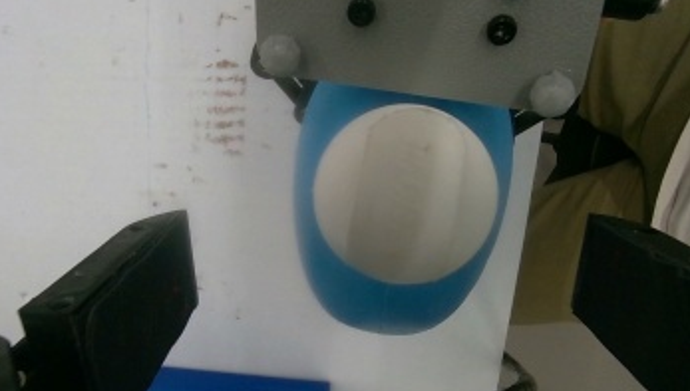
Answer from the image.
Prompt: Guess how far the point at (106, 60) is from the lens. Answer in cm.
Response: 32.8 centimeters.

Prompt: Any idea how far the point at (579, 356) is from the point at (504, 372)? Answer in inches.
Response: 18.4 inches.

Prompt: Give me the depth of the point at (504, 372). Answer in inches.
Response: 14.2 inches.

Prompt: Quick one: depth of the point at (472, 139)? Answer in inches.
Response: 3.5 inches.

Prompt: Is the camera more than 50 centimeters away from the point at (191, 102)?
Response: No.

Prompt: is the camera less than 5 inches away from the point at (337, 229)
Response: Yes.

